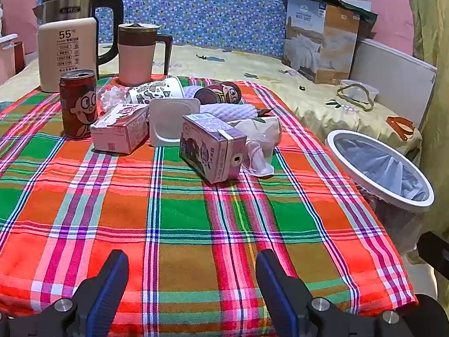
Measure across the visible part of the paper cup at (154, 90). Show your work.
Physical size ≈ 8.2 cm
Edge pixels: (128, 95), (181, 85)
Size in pixels = sqrt((181 - 128)^2 + (95 - 85)^2) = 54 px
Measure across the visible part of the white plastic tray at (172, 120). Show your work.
Physical size ≈ 6.1 cm
Edge pixels: (174, 98), (175, 146)
Size in pixels = sqrt((175 - 174)^2 + (146 - 98)^2) = 48 px
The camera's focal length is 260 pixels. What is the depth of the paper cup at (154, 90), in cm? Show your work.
Distance from the camera = focal length * physical size / size in pixels = 260 * 8.2 / 54 = 39.5 cm
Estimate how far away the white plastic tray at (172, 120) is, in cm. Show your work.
Distance from the camera = focal length * physical size / size in pixels = 260 * 6.1 / 48 = 33.0 cm
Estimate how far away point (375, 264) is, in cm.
19.6
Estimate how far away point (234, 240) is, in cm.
20.9
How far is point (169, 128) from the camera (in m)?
0.317
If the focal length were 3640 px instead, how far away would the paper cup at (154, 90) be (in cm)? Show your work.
Distance from the camera = focal length * physical size / size in pixels = 3640 * 8.2 / 54 = 552.7 cm
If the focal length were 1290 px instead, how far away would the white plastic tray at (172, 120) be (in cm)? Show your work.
Distance from the camera = focal length * physical size / size in pixels = 1290 * 6.1 / 48 = 163.9 cm
